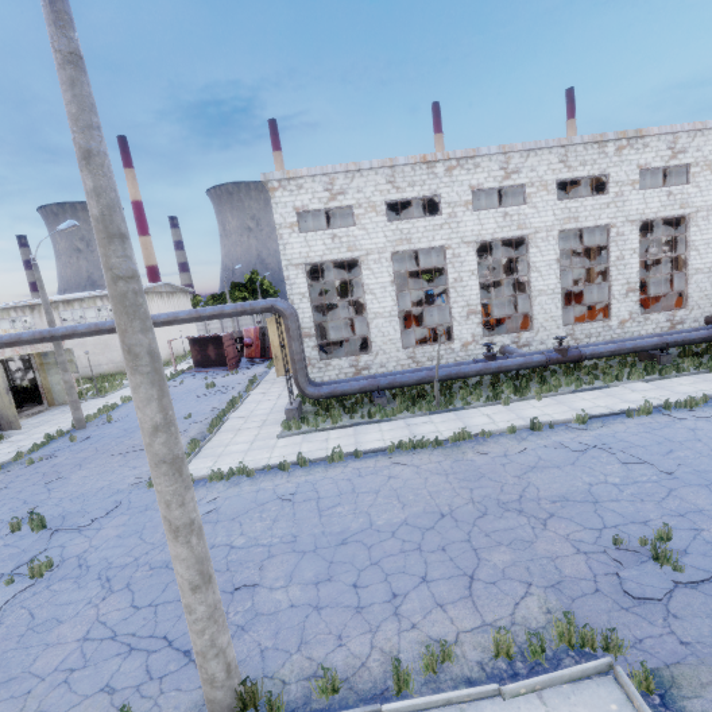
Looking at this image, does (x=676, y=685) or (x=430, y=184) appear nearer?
(x=676, y=685)

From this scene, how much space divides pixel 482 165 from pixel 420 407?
1316cm

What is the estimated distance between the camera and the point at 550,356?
19.2m

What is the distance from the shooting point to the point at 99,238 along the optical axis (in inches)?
186

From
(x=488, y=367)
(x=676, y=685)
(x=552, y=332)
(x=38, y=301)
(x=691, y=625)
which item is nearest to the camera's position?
(x=676, y=685)

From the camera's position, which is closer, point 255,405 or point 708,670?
point 708,670

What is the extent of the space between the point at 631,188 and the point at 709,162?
442 cm

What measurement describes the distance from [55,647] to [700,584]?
10754mm

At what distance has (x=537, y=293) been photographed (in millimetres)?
23157

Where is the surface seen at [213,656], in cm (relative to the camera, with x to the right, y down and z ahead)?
(-179, 382, 540)

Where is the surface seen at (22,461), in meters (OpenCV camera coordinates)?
(-14.01, 4.51, 18.75)

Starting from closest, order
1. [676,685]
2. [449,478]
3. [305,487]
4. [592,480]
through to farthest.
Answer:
[676,685] → [592,480] → [449,478] → [305,487]

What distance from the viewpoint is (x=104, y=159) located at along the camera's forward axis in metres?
4.70

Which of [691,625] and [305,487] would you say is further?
[305,487]

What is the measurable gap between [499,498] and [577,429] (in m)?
5.01

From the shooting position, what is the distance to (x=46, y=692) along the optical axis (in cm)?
652

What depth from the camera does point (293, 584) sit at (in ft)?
26.5

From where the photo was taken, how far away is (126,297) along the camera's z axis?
4.80m

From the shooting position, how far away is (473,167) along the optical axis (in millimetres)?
22138

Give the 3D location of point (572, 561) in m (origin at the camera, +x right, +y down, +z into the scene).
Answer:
(3.92, 3.72, 7.44)

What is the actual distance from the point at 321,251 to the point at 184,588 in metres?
19.1

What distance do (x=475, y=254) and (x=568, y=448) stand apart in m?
13.3

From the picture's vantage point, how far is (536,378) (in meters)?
19.2
